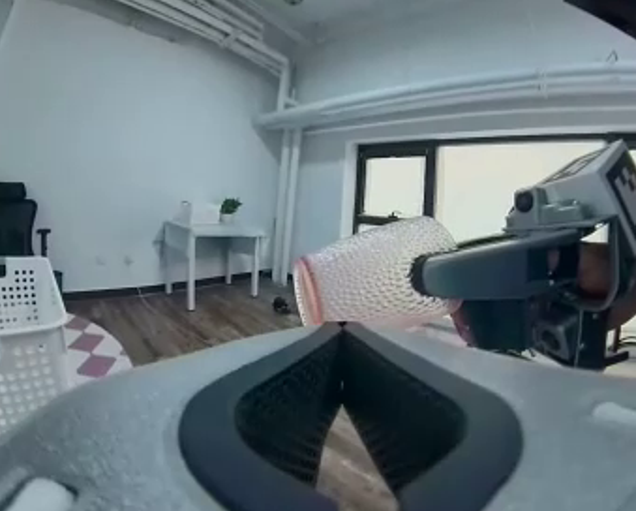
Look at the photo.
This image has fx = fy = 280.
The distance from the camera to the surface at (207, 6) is two hundred two centimetres.
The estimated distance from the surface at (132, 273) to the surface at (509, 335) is three hundred twenty-two centimetres.
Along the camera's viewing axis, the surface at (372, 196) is three hundred thirty-four centimetres out.
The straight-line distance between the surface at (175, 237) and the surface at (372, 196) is two hundred twenty-four centimetres.
